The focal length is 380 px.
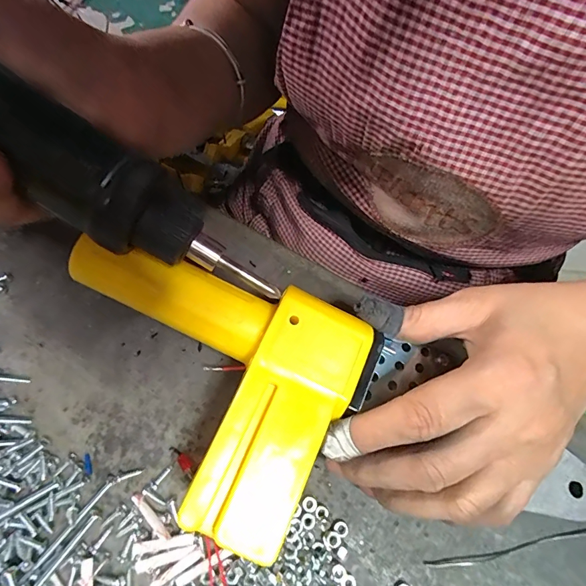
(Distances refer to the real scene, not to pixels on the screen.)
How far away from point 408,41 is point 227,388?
20.0 cm

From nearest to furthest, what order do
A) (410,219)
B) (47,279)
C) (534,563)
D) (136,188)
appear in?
1. (136,188)
2. (534,563)
3. (47,279)
4. (410,219)

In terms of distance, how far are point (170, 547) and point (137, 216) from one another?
157 millimetres

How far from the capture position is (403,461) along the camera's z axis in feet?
0.52

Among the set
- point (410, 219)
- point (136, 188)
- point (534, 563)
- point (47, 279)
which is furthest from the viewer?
point (410, 219)

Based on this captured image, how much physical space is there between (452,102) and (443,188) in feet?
0.16

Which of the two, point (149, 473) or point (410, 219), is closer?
point (149, 473)

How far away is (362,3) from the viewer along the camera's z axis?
0.590ft

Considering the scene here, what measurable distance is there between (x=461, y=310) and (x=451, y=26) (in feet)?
0.43

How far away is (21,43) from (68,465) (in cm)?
19.6

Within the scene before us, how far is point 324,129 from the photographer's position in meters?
0.25

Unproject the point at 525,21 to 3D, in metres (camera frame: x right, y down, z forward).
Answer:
(0.099, -0.115, 0.161)

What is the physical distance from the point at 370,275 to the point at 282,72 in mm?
177

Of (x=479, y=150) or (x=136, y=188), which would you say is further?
(x=479, y=150)

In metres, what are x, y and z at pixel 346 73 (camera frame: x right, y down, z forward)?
(0.029, -0.118, 0.205)

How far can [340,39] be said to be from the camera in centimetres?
19.8

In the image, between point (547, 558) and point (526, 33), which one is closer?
point (526, 33)

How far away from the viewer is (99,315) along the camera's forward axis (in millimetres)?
234

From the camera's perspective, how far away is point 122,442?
20.6cm

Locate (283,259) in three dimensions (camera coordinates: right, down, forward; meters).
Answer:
(-0.006, -0.022, 0.250)

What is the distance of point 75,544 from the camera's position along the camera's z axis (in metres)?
0.18

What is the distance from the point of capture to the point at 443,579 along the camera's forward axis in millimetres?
185

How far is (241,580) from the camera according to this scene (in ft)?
0.59
